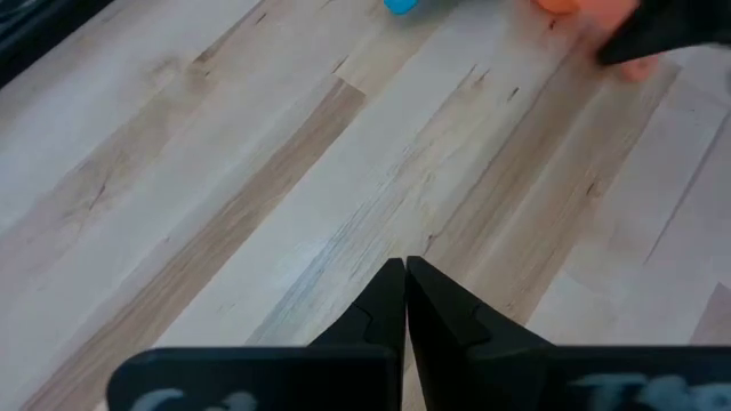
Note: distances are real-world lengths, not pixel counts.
- Work out how far pixel [19, 185] is from pixel [178, 99].
- Roughly 12.2 cm.
- camera to pixel [162, 179] longer than camera to pixel [596, 39]? Reply YES or NO.
- NO.
- How far away does pixel [178, 99] sit from the point where this was shot?
- Roughly 27.7 cm.
- Say the depth of pixel [77, 193].
- Roughly 25.4 cm.
- Quick one: depth of pixel [32, 153]?
- Roughly 26.3 cm.
- Need depth of pixel [19, 185] from the camera.
- Roughly 25.5 cm.
- how far is it pixel [77, 193] to pixel [270, 131]
- Roughly 13.9 cm.
- Pixel [596, 39] to pixel [162, 179], how far?
- Roughly 35.1 cm.
